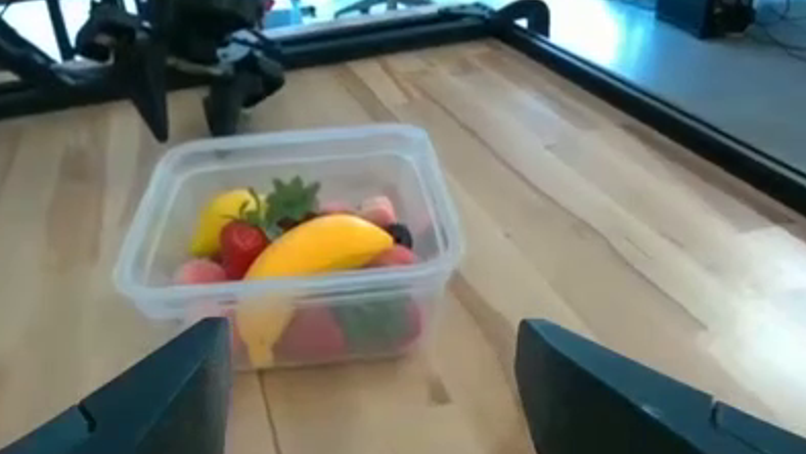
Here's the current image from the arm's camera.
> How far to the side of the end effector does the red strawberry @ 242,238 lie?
Laterally, the red strawberry @ 242,238 lies away from the gripper tips by 2.3in left.
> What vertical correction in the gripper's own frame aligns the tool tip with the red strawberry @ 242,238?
The up/down offset of the red strawberry @ 242,238 from the tool axis, in the tool frame, is 3.0in down.
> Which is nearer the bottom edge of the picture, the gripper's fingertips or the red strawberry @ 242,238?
The gripper's fingertips are nearer the bottom of the picture than the red strawberry @ 242,238.
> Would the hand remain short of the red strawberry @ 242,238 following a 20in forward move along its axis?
No.
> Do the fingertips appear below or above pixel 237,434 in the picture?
The fingertips appear above pixel 237,434 in the picture.
